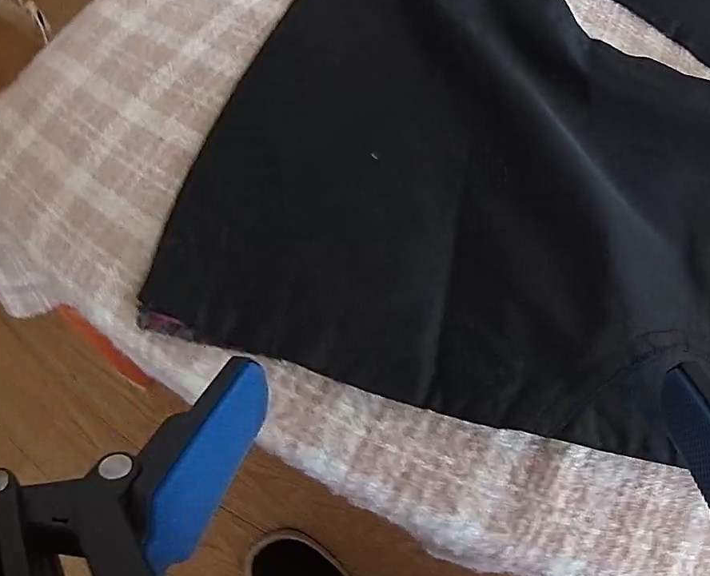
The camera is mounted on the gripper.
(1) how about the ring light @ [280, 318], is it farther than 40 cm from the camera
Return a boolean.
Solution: I can't answer that: there isn't a ring light in the photo.
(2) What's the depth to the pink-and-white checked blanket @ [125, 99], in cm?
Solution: Roughly 19.0 cm.
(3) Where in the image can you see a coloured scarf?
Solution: I can't find the coloured scarf in this picture.
